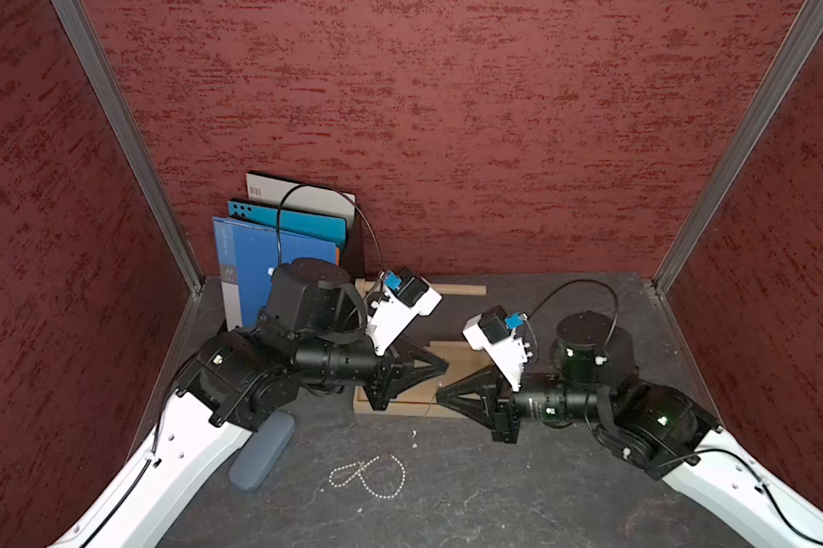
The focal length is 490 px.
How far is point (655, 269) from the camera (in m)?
1.25
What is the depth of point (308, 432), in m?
0.97
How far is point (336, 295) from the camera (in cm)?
46.6
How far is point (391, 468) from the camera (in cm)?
92.2
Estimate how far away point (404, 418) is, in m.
0.99
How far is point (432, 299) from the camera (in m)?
0.51
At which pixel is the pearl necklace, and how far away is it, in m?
(384, 477), 0.912 m
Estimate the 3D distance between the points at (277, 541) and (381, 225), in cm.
69.4
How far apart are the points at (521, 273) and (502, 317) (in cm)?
74.8
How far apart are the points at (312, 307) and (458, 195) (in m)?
0.70
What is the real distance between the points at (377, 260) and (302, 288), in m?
0.81
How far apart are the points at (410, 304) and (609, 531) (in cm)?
62.2
